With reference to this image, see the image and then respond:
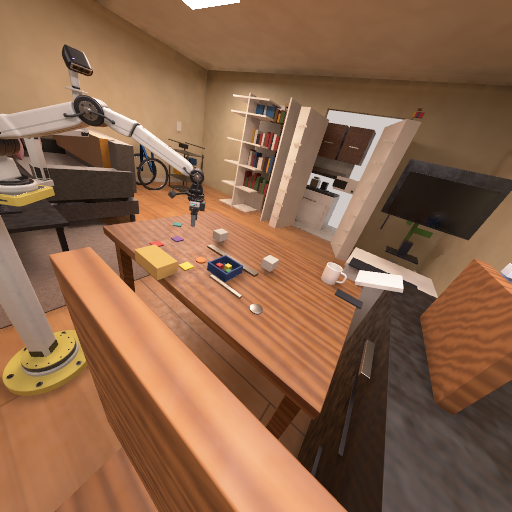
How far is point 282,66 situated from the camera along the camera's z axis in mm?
3472

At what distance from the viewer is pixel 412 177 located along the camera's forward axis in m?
1.318

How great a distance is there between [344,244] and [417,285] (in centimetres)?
185.2

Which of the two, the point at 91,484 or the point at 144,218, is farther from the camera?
the point at 144,218

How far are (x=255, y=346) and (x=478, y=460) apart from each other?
0.550 meters

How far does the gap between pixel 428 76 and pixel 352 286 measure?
3.589m

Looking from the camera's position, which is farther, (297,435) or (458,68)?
(458,68)

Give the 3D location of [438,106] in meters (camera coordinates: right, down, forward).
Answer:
(2.652, -2.172, 2.749)

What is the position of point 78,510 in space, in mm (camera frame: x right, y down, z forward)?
(-428, 614, 456)

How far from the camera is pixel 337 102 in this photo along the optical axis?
11.192ft

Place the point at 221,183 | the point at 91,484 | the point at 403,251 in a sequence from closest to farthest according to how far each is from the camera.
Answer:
the point at 91,484, the point at 403,251, the point at 221,183

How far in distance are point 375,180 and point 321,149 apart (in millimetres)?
1868

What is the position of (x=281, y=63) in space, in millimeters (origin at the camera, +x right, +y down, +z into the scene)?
(454, -3428, 3369)

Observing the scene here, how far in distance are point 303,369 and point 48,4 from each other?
5375 millimetres

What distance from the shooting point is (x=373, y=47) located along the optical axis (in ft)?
7.660

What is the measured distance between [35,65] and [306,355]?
16.859 feet

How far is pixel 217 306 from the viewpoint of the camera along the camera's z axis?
711mm

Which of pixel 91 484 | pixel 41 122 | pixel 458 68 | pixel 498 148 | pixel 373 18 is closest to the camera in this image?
pixel 91 484

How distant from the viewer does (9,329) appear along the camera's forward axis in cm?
119.6

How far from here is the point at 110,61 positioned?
3369 mm

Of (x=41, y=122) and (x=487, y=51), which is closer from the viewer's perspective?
(x=41, y=122)

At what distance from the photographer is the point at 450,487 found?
0.367m

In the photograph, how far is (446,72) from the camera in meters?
2.437
